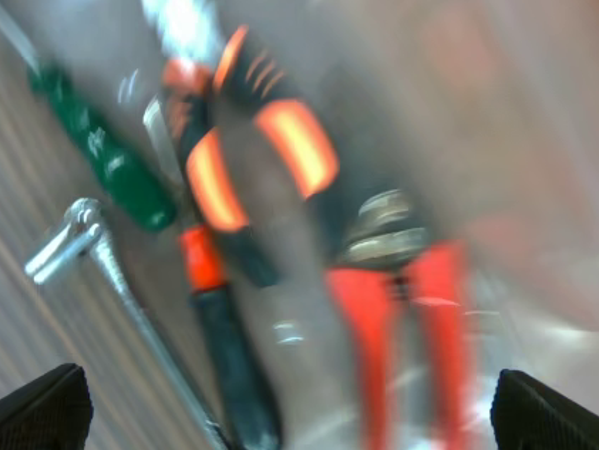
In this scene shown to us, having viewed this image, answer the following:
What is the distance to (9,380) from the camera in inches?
7.39

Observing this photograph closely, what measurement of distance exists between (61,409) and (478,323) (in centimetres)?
17.8

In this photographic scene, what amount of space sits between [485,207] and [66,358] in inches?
7.50

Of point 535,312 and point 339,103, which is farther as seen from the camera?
point 535,312

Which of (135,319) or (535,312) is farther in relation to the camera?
(535,312)

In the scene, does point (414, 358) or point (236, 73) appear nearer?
point (236, 73)

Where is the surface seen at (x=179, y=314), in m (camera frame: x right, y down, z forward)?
(-0.050, 0.037, 0.193)

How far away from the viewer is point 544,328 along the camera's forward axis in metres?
0.215

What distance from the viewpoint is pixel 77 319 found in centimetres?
18.8

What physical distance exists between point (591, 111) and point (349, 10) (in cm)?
11.7

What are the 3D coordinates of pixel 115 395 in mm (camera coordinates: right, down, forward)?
(-78, 72, 194)

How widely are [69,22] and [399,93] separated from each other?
134 mm

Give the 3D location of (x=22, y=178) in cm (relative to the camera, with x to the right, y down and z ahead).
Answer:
(-11.0, -1.8, 17.9)

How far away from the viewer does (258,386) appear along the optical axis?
183 millimetres

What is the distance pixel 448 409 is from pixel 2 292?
196 millimetres

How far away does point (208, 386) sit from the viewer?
0.198m

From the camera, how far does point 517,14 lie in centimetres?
19.6

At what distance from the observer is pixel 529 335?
0.214 metres

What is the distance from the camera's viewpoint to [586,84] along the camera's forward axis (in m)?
0.204

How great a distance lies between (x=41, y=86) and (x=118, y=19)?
3.9 centimetres

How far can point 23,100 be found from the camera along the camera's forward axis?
0.176 metres
